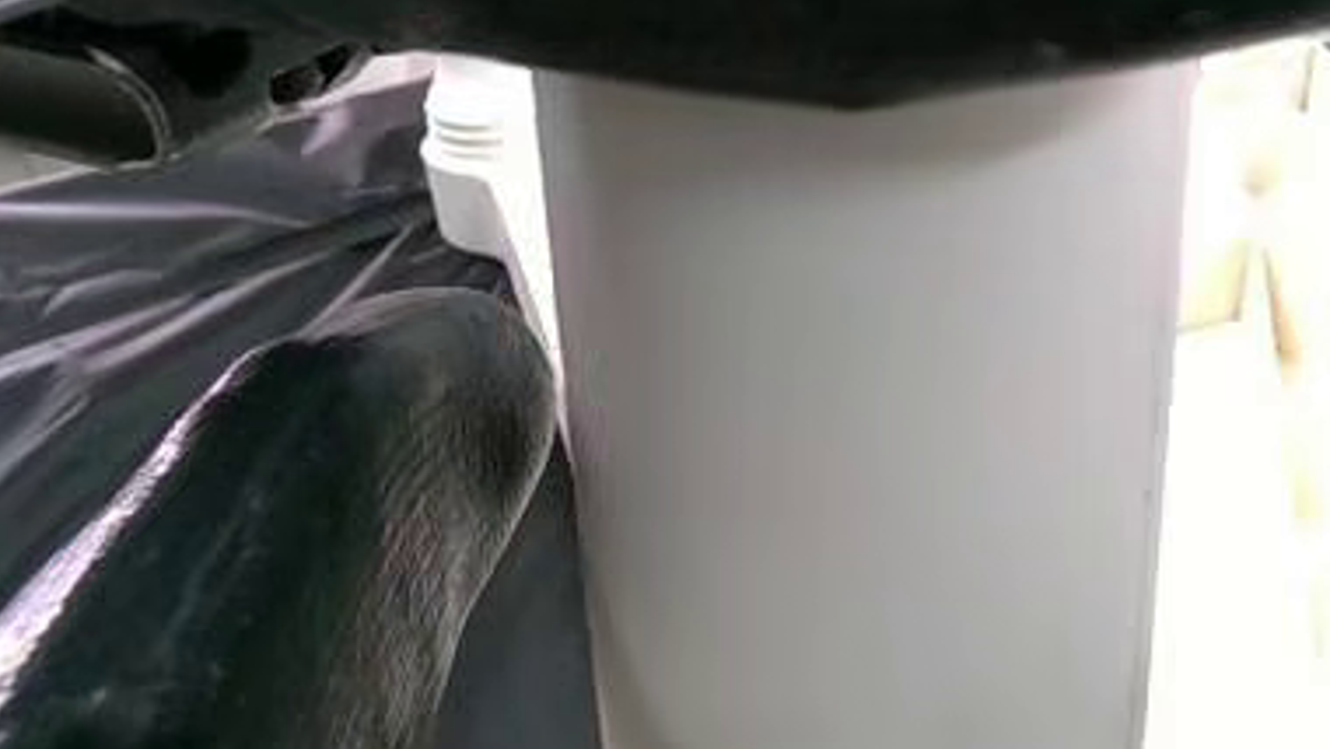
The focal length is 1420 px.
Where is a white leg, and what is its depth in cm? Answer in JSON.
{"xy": [869, 341], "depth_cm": 7.7}
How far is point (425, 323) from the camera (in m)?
0.09
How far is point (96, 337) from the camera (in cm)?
50.0
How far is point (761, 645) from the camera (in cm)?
8.7
